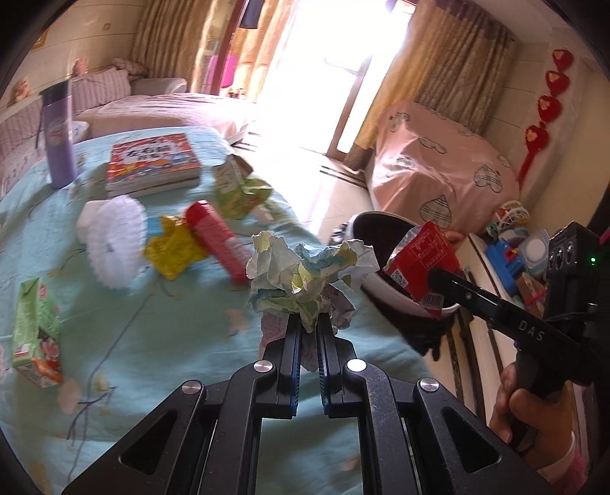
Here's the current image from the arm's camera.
Calculate the distance from pixel x=313, y=149 to pixel x=209, y=90. Use feet. Leave out the unit. -> 4.4
Let me check the distance from pixel x=329, y=190 to pixel x=145, y=251. Use feet. Leave out the unit. -> 5.4
How far does pixel x=145, y=251 lie from the point of view of this shot? Use feet. Leave out the unit. -> 0.7
Is pixel x=209, y=90 nearer than 2.7 feet to the camera or not? -> No
What depth does the camera see pixel x=436, y=90 at? Use feet. Leave out the unit. -> 4.6
Distance of pixel x=313, y=149 from the lens? Use feet. Leave out the unit. -> 7.5
Could you estimate how far pixel x=329, y=190 is from the camera? Use feet. Leave out the unit. -> 5.6
